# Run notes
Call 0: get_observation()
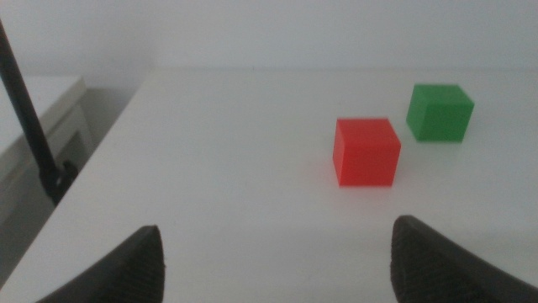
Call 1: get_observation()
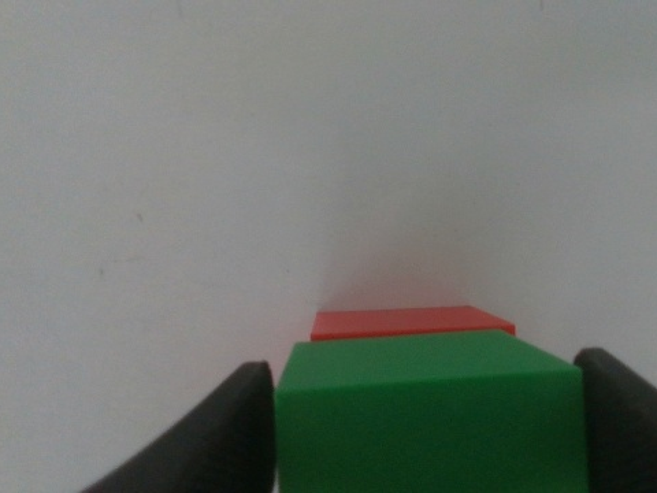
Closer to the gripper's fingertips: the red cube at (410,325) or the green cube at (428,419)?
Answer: the green cube
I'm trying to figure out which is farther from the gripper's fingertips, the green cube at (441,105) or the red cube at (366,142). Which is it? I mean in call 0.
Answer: the green cube
